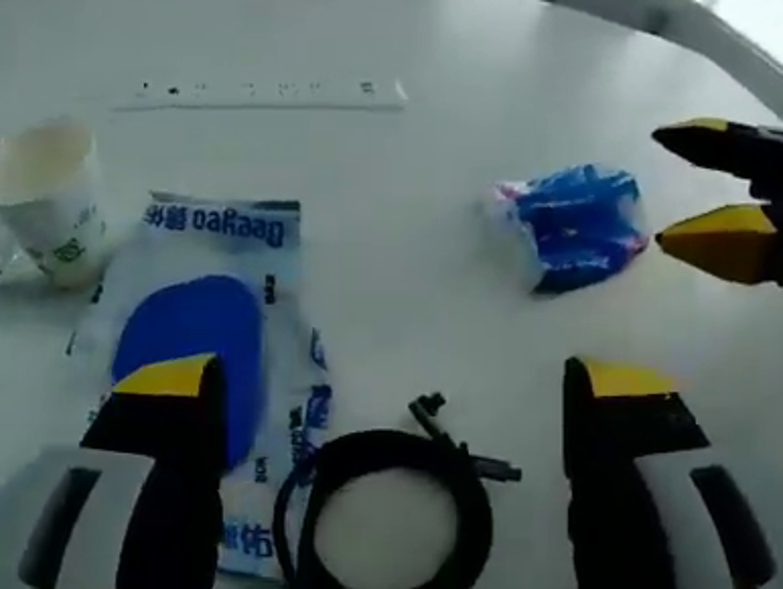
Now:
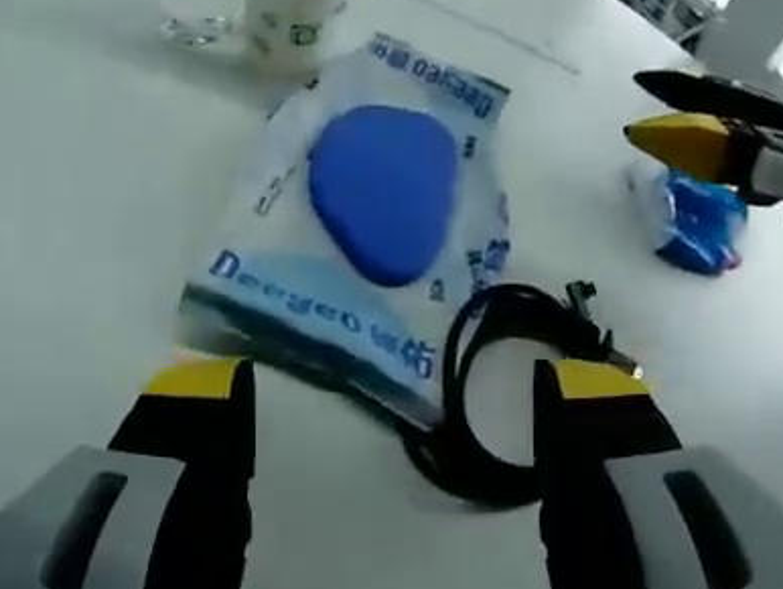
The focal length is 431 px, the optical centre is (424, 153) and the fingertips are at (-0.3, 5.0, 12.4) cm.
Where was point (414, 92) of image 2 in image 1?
[199, 252]
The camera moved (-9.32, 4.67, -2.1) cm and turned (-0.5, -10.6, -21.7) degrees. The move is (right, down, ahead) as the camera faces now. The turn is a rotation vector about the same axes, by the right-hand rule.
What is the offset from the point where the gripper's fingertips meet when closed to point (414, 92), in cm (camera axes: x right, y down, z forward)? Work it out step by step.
Same point in image 1: (199, 252)
Lens distortion: too large to triangulate
Depth by eye ≈ 25.9 cm
Right of the camera = (x − centre x) × depth ÷ focal length = (414 − 424) × 25.9 ÷ 431 = -0.6 cm
Down from the camera = (y − centre y) × depth ÷ focal length = (92 − 153) × 25.9 ÷ 431 = -3.7 cm
Offset = (right, down, depth) − fingertips = (-0.6, -3.7, 25.9) − (-0.3, 5.0, 12.4) = (-0.3, -8.7, 13.5) cm
If I closed now, would that point be between the fingertips? no
